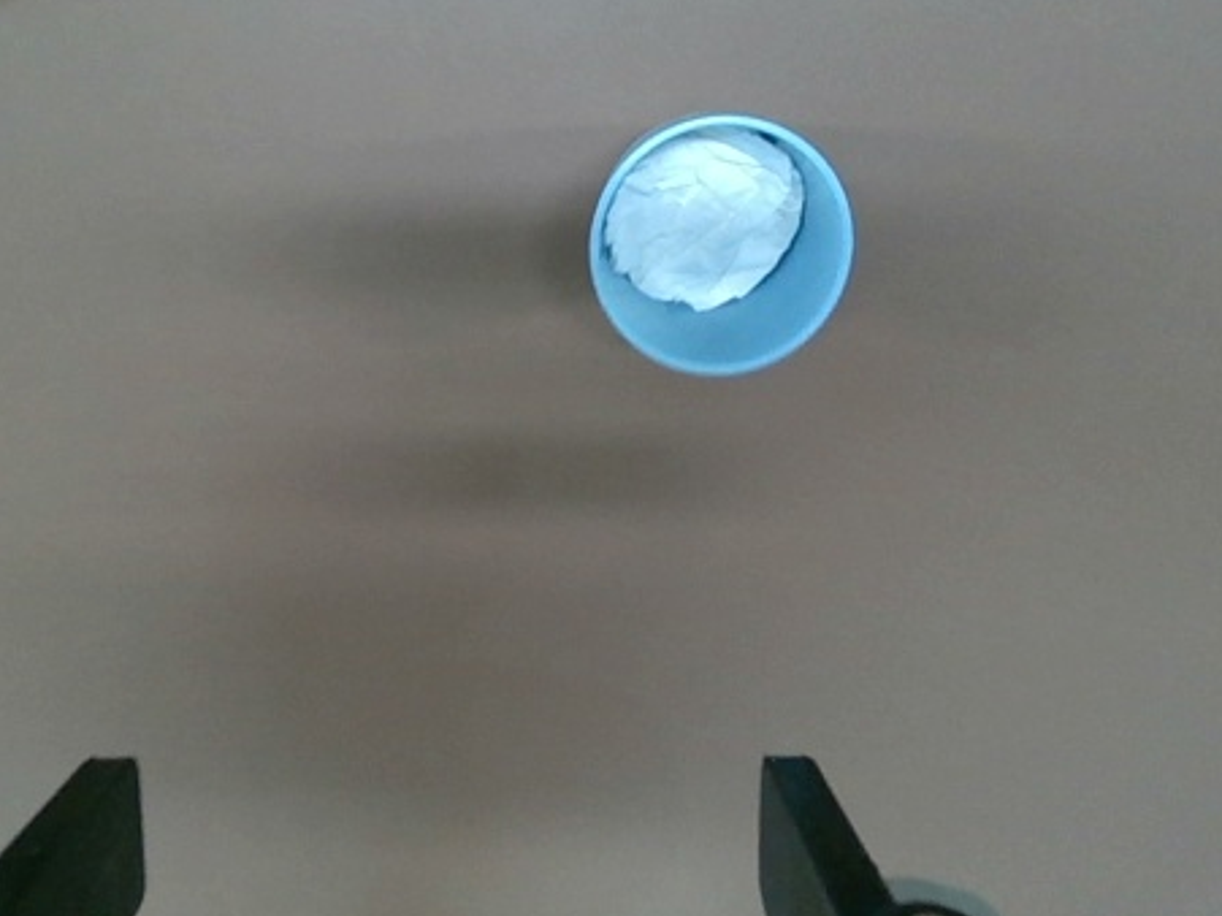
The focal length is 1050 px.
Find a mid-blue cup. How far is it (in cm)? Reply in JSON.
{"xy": [762, 329], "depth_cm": 35.9}
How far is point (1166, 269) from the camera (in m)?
0.41
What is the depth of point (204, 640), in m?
0.49
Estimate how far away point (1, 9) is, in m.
0.41
